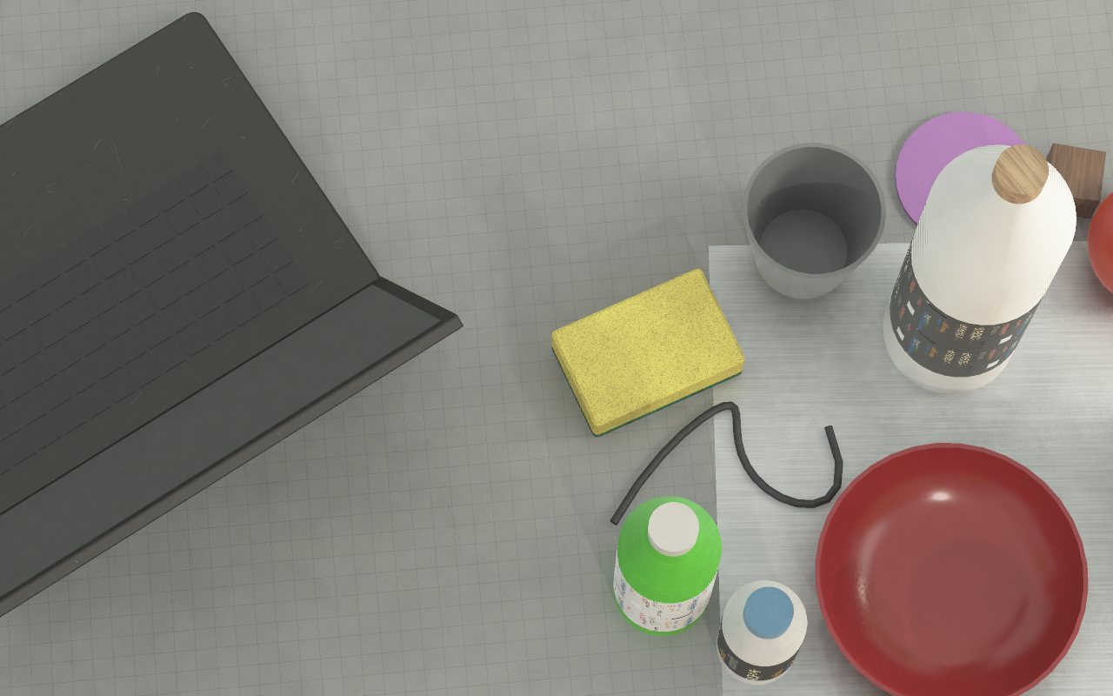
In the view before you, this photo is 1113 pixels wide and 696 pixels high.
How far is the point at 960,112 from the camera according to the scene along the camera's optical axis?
80.09 inches

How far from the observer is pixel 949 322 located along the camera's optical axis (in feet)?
6.056

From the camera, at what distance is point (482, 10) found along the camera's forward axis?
205.8 cm

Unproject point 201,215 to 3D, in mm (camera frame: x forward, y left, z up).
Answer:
(2001, 236, 88)

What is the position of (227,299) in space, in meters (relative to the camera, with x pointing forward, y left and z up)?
(1.984, 0.217, 0.032)

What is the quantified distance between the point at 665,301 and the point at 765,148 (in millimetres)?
141

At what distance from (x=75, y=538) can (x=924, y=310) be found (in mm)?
534

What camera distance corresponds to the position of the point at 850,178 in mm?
1955

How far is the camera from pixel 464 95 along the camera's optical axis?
6.693 ft

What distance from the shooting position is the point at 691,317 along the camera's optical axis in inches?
77.26

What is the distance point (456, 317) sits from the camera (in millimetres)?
1787

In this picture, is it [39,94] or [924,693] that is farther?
[39,94]

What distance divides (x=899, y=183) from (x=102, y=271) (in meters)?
0.534

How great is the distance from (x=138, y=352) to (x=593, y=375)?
0.980 feet

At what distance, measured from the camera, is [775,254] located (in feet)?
6.577
